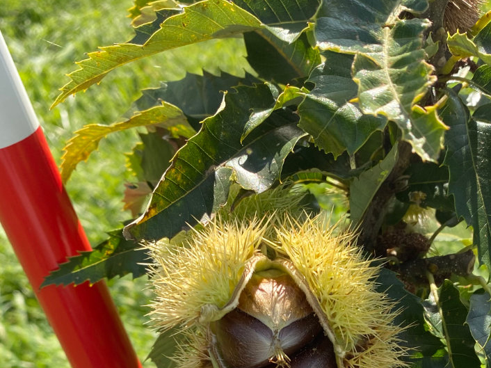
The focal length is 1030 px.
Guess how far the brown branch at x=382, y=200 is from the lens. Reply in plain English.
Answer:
The camera's distance to the brown branch at x=382, y=200 comes out to 373 millimetres.
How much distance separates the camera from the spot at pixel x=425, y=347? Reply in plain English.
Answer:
The camera is separated from the spot at pixel x=425, y=347 by 354 millimetres.
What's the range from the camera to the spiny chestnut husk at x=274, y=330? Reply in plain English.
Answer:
From where the picture was taken, the spiny chestnut husk at x=274, y=330 is about 320 millimetres away.
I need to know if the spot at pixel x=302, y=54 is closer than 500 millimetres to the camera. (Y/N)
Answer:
Y
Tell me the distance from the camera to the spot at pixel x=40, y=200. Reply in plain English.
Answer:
The camera sees the spot at pixel x=40, y=200 at a depth of 396 millimetres.
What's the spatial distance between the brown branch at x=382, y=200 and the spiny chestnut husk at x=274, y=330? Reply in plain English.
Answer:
The distance separating the brown branch at x=382, y=200 and the spiny chestnut husk at x=274, y=330 is roughly 81 millimetres.
